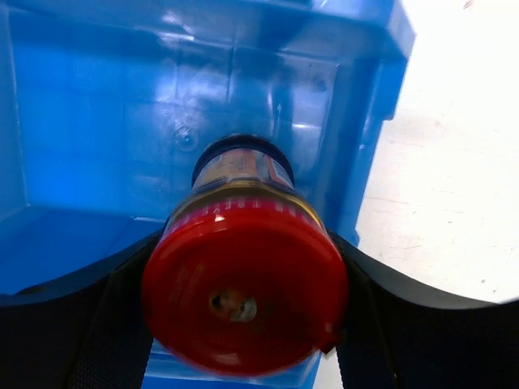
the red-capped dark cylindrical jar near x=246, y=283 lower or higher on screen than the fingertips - lower
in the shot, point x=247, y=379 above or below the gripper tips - below
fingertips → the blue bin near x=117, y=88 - 132 mm
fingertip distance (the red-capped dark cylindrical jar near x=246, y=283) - 57 mm
